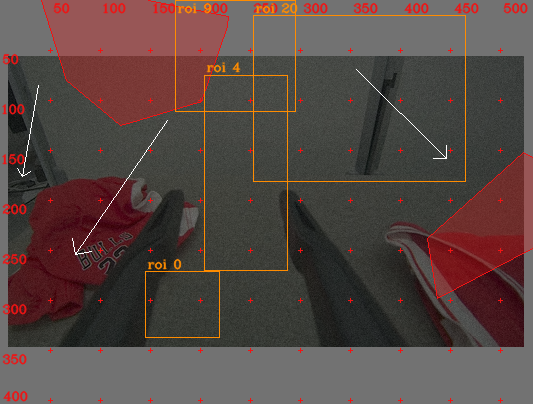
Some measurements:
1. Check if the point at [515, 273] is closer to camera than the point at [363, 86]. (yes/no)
Yes
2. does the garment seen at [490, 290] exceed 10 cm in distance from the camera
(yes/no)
Yes
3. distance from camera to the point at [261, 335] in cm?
20.3
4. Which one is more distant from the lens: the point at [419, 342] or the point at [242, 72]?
point at [242, 72]
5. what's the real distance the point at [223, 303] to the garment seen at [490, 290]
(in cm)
20.9
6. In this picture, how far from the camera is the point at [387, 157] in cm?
73.3
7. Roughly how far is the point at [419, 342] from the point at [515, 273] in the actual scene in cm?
9.5
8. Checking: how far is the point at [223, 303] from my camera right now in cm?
22.4
